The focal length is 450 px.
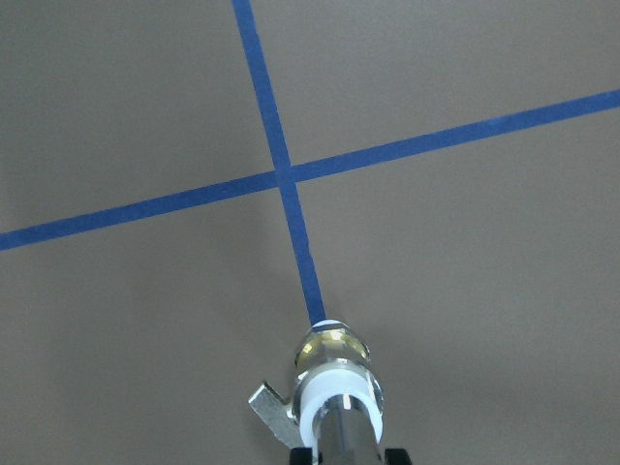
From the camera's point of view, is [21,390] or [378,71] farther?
[21,390]

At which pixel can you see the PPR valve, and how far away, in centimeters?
[332, 353], 22.3 centimeters

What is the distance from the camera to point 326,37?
10.11 inches

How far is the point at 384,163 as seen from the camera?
0.262m

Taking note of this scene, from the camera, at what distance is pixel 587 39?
0.253 m

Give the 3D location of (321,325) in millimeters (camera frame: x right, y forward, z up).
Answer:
(6, 264, -56)

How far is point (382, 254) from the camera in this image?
0.874ft

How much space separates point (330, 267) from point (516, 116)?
0.139 m

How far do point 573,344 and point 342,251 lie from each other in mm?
150

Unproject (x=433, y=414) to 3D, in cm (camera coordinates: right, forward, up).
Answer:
(7.5, 27.4, -11.2)

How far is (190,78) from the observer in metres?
0.261

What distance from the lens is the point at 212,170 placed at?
26.5 centimetres

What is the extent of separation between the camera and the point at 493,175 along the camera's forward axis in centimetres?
26.1

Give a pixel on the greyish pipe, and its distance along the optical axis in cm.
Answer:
[340,431], 15.9 cm

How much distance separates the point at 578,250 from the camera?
0.263 metres

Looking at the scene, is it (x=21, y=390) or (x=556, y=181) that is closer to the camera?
(x=556, y=181)

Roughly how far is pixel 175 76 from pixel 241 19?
0.164ft

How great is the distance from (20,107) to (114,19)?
0.076m
